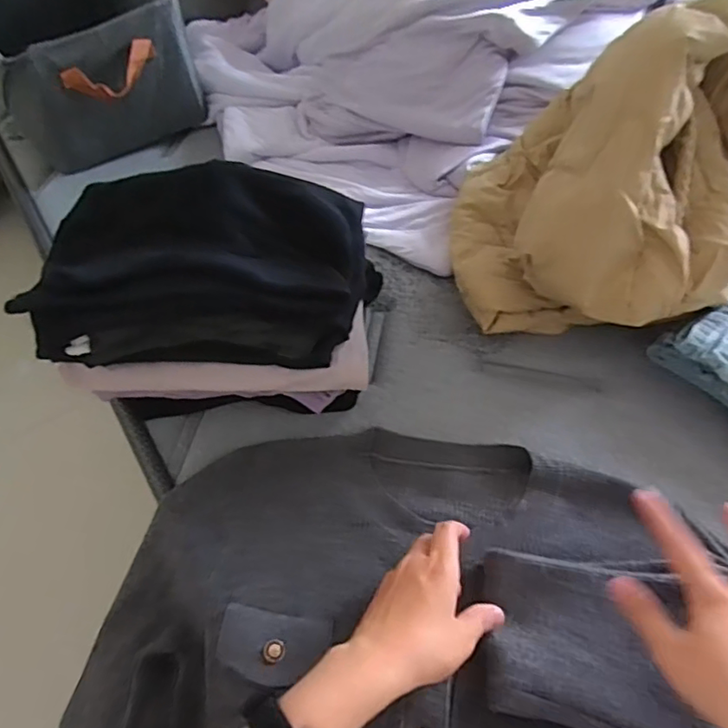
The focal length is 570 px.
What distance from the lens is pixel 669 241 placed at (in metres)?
0.525

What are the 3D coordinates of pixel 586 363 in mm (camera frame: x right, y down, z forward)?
(236, -1, 635)

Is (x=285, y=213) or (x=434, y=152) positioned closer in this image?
(x=285, y=213)

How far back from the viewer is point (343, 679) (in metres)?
0.335

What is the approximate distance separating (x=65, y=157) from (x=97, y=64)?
16.3cm

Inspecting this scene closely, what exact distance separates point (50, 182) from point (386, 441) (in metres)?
0.731

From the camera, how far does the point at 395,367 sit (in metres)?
0.629

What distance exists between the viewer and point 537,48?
83.9cm

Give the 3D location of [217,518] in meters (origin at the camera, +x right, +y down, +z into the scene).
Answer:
(-0.129, 0.135, 0.490)

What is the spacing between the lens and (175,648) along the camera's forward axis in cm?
45.4

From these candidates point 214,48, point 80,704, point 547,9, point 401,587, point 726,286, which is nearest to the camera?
point 401,587

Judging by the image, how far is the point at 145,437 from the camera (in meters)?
0.576

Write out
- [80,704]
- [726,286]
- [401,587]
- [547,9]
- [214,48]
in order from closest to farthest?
[401,587], [80,704], [726,286], [547,9], [214,48]

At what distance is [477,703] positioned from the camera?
39.9 centimetres

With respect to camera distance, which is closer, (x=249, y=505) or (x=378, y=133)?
(x=249, y=505)

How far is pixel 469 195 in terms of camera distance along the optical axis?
0.748m

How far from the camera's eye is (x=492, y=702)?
39.6cm

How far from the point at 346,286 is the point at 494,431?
0.682 ft

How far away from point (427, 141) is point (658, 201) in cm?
42.2

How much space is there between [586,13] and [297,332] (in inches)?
27.87

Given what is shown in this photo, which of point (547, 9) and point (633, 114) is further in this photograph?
point (547, 9)

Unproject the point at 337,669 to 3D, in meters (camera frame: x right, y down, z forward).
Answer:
(-0.017, 0.184, 0.342)

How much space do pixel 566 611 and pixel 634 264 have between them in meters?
0.306
